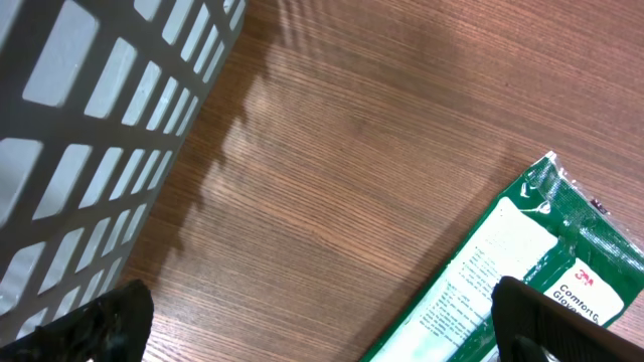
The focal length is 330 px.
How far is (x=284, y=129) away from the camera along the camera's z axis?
250mm

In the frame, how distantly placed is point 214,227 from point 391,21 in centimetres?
21.0

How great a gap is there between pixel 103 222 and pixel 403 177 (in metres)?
0.196

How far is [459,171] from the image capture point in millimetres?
256

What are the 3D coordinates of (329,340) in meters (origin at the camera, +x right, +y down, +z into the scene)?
(0.005, 0.124, 0.254)

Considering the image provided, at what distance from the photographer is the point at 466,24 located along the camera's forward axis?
25.5 centimetres

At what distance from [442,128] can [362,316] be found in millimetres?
159

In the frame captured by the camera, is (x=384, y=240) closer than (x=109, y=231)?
No

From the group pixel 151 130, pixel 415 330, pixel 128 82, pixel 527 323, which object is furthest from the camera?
pixel 415 330

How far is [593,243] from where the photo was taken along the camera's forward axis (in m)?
0.249

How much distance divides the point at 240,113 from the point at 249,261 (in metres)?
0.114

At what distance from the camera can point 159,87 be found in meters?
0.142

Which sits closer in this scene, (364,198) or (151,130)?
(151,130)

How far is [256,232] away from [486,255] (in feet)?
0.572

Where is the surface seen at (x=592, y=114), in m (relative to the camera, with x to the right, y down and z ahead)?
(0.216, -0.054, 0.259)

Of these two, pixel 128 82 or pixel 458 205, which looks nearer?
pixel 128 82

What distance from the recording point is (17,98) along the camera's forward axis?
2.93 inches

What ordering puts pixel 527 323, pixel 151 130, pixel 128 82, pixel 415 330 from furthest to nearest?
pixel 415 330, pixel 151 130, pixel 128 82, pixel 527 323

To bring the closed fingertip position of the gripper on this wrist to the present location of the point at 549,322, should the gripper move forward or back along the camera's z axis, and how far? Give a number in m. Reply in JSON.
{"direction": "back", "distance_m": 0.026}

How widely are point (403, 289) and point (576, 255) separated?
5.27 inches

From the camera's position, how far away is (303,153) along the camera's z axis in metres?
0.251

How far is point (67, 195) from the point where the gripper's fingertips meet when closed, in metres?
0.094

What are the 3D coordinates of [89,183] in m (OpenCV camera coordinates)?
(-0.089, 0.001, 0.123)

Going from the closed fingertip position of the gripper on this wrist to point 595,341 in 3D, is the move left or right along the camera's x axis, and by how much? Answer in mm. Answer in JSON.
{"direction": "right", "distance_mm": 53}

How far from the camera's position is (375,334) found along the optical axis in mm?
255

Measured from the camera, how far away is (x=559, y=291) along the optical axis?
0.246 meters

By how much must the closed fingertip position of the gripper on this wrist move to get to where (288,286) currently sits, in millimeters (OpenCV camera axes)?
(-26, 47, 157)
